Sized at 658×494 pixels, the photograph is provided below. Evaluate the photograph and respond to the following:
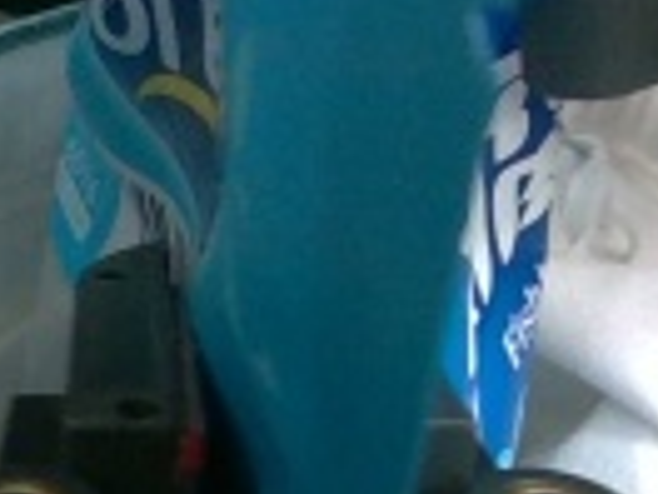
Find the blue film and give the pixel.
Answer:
(336,207)

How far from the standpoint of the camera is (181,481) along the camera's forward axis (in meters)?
0.077

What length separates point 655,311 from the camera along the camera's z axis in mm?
234

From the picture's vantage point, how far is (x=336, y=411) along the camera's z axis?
0.072 meters

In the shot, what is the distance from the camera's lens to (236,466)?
85 millimetres

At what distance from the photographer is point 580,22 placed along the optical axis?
0.511 feet

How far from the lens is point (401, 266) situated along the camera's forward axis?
2.56 inches

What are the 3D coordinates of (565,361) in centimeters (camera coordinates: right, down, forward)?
(4.6, 2.3, 23.0)

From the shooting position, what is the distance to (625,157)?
0.270m

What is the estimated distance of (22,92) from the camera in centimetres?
14.8

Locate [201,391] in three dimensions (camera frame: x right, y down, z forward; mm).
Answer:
(-11, 12, 88)
